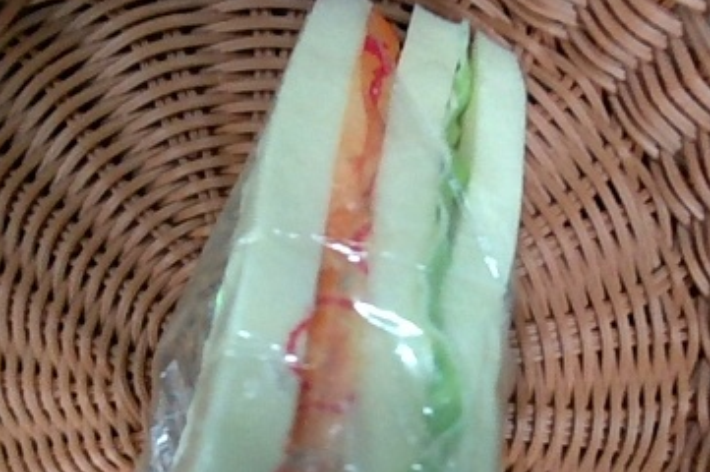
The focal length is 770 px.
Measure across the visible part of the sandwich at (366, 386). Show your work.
Physical size ≈ 4.9 cm
Edge pixels: (203, 352), (501, 414)
Size in the image = √((501 − 203)² + (414 − 352)²) = 304 px
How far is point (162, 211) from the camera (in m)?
0.198
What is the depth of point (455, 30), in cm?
15.6
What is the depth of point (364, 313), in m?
0.117
